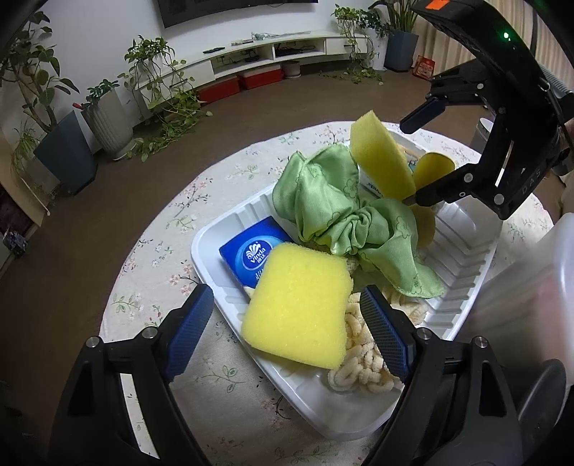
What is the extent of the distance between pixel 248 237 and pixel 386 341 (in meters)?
0.123

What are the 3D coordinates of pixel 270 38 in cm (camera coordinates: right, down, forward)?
(-11.0, -143.7, 120.9)

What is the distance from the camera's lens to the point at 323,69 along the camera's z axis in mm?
1698

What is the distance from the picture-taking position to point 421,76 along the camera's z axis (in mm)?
1690

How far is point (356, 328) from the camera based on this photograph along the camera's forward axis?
0.123 metres

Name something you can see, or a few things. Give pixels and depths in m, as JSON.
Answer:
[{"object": "crumpled green cloth", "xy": [329, 200], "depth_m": 0.132}, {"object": "white TV shelf", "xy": [251, 54], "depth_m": 1.379}, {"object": "flat yellow sponge", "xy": [297, 304], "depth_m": 0.112}, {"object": "floral cloth", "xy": [172, 258], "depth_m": 0.195}, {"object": "white ribbed tray", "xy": [463, 248], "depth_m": 0.172}, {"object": "cream looped cloth", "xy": [359, 355], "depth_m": 0.116}]

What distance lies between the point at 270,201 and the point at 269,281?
94 mm

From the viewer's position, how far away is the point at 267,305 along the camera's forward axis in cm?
11.2

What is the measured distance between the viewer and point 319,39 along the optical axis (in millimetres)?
1326

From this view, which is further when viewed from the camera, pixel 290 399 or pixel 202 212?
pixel 202 212

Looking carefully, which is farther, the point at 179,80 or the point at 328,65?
the point at 328,65

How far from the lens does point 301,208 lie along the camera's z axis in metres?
0.134

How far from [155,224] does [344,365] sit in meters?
0.231

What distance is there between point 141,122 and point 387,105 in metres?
1.823

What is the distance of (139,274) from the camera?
0.615 ft

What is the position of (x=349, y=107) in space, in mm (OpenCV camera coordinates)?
(413, -782, 1228)

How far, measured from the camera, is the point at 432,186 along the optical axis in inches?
5.06

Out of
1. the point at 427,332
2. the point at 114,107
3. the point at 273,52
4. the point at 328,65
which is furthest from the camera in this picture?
the point at 328,65
